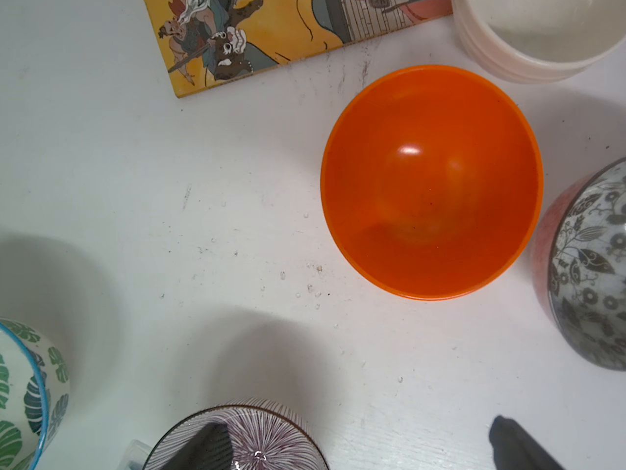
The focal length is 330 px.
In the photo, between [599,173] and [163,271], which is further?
[163,271]

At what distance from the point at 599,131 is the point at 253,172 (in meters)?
0.262

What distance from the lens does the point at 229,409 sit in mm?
193

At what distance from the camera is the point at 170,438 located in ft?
0.644

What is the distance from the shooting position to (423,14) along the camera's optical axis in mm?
239

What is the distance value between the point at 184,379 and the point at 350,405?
123mm

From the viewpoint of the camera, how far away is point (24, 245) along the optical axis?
273 millimetres

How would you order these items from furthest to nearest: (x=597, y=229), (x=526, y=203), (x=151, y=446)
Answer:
(x=151, y=446)
(x=597, y=229)
(x=526, y=203)

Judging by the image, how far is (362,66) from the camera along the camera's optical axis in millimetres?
248

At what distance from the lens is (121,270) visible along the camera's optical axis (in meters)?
0.264

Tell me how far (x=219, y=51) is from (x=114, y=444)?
0.906ft

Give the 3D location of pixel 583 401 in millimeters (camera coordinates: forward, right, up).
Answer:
(216, 203, -118)

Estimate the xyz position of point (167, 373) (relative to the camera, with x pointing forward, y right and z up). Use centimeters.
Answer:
(25.7, -10.3, -9.5)

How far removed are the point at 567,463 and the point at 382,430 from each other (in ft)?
0.470

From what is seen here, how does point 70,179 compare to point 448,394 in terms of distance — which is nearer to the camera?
point 448,394

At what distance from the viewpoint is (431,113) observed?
186 millimetres

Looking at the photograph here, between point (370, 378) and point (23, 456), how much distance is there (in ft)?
0.759

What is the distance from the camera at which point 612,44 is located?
0.168 metres

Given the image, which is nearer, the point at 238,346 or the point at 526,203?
the point at 526,203

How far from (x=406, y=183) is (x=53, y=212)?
0.834 feet

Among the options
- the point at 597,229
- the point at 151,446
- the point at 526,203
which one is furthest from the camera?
the point at 151,446

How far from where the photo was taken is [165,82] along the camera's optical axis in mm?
265

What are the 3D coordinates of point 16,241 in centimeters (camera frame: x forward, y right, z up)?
(27.4, -21.0, -0.6)
